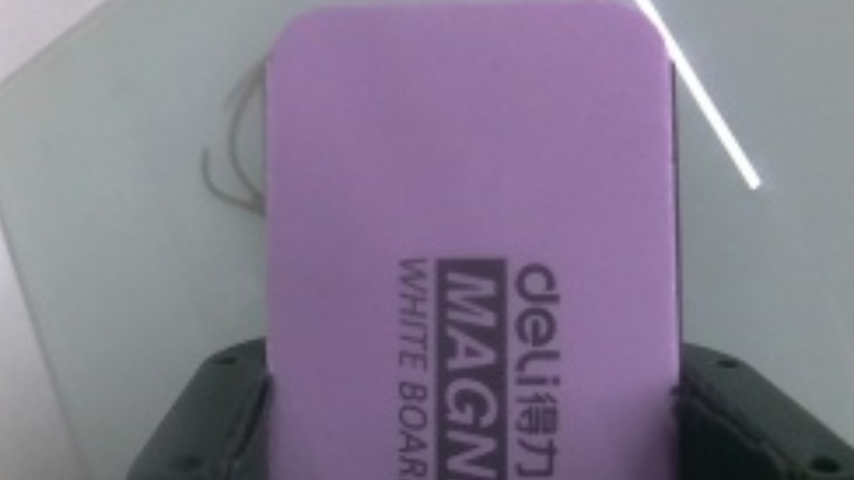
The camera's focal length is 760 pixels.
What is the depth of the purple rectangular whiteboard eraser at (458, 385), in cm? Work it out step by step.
Real size ≈ 4.1 cm
Opposite edges: (274, 385), (670, 385)
Size in the image = 670 - 274 = 396 px
Distance from the camera = focal length × real size / size in the image = 760 × 4.1 / 396 = 7.9 cm
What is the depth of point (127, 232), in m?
0.149
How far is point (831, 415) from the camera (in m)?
0.106
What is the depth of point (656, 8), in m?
0.115
